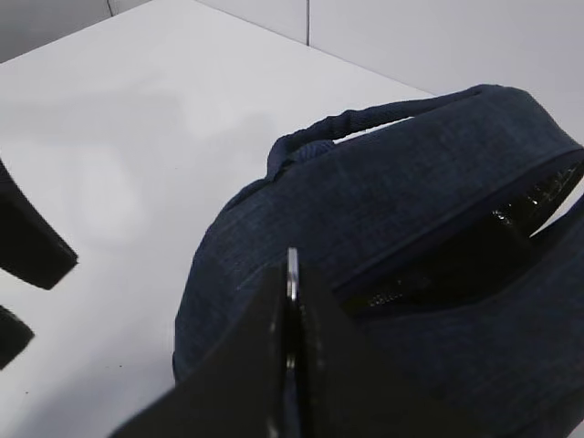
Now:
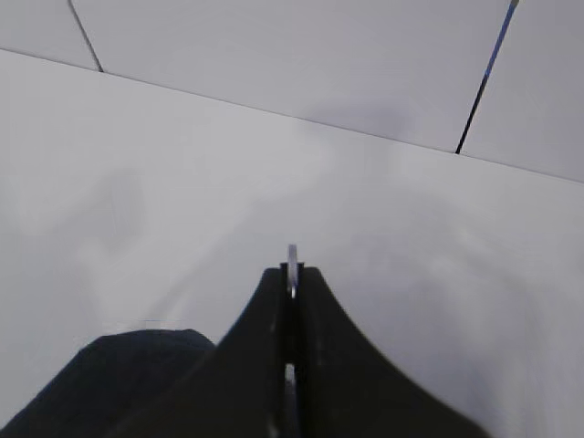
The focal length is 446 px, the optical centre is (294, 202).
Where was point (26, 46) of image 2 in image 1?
[268, 19]
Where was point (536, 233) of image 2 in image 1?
out of view
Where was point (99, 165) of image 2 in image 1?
[310, 107]
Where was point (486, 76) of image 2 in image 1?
out of view
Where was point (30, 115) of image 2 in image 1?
[264, 65]
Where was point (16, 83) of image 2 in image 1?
[256, 43]
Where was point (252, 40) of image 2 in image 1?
[462, 31]
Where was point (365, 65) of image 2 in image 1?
[557, 63]
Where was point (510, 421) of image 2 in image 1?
out of view
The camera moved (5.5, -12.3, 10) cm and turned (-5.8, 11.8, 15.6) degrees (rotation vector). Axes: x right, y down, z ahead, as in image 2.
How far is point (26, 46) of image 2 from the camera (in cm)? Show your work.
In image 1: (268, 19)
Lens distortion: small
Without the rotation = (268, 19) rotated by (5.8, -11.8, -15.6) degrees = (110, -18)
Shift in x = 110 - 26 = 84 px
Pixels from centre = 110 - 294 = -184 px
Depth = (focal length × move right - pixels from centre × move ahead) / shift = (446 × 5.5 - (-184) × 10) / 84 = (2453 - (-1840)) / 84 = 4293 / 84 = 51.1 cm
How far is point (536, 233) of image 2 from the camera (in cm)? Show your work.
In image 1: out of view, so can't triangulate
Depth ≈ 36.2 cm
